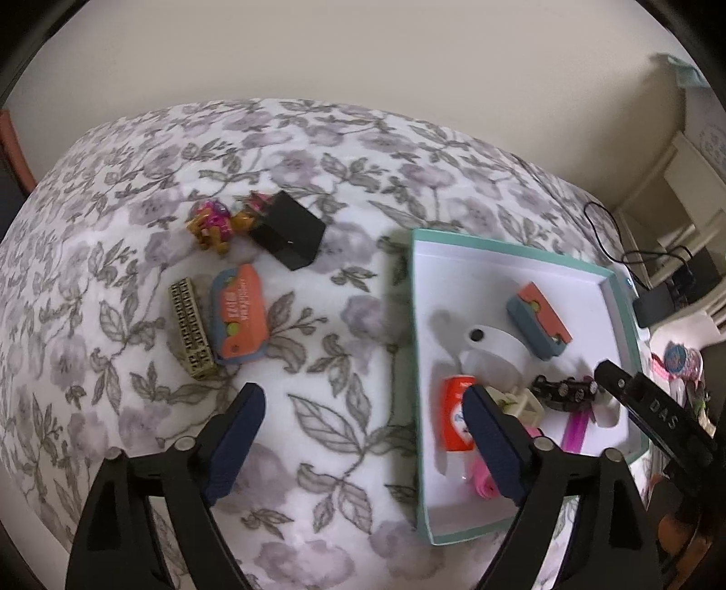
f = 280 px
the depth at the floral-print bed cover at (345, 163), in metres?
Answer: 0.281 m
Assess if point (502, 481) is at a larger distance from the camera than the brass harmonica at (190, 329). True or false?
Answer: false
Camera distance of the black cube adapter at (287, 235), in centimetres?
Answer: 18.7 cm
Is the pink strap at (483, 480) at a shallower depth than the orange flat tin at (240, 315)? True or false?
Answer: true
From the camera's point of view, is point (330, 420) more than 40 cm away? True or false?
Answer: false
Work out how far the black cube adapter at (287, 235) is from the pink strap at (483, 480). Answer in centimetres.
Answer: 21.1 cm
